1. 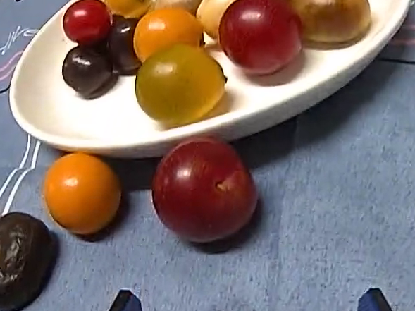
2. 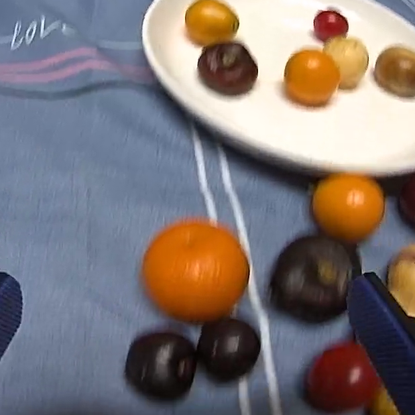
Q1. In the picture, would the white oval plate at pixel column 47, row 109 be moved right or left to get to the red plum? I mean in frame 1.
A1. right

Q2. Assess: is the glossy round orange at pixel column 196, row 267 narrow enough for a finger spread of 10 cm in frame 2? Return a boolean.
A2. true

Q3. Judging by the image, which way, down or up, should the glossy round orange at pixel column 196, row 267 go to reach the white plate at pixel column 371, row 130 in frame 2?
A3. up

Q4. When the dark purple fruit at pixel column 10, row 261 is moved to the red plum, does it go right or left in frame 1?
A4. right

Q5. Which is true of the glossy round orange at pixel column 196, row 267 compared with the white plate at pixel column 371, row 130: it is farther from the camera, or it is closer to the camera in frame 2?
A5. closer

